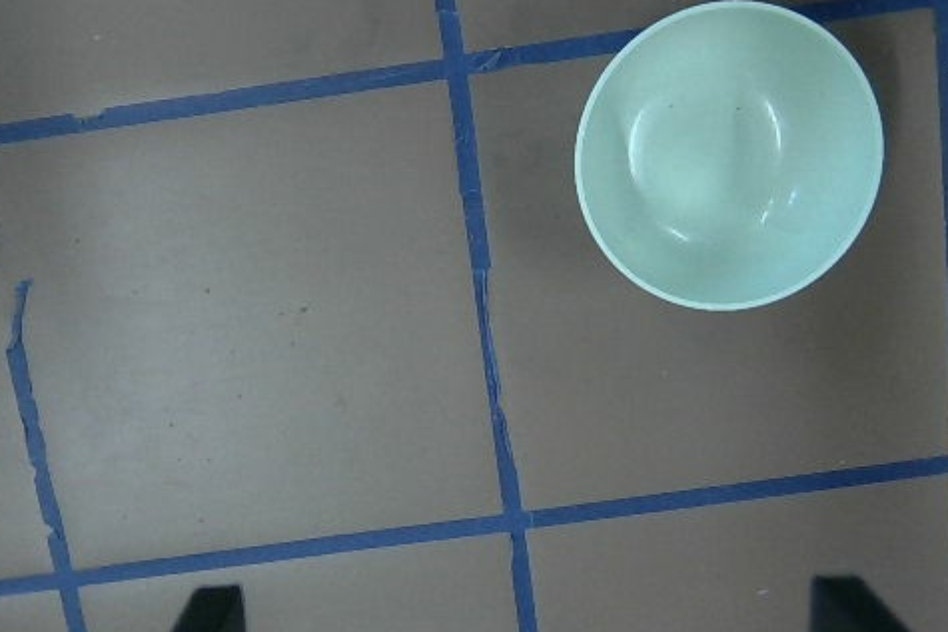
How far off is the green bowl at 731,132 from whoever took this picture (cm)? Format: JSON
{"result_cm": 45.6}
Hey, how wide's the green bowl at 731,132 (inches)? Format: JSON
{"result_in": 5.3}
